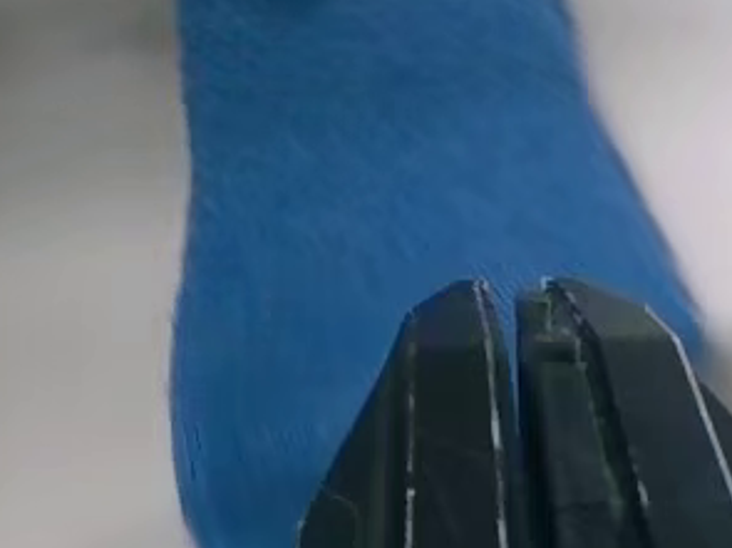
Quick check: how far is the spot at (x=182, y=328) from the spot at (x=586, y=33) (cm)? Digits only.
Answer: 10.6
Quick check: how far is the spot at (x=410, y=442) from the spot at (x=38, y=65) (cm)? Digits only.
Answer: 17.2
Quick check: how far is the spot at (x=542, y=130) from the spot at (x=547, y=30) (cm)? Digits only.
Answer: 2.6
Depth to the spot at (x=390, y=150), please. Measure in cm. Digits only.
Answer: 16.4
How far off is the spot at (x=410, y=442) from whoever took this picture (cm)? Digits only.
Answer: 6.7
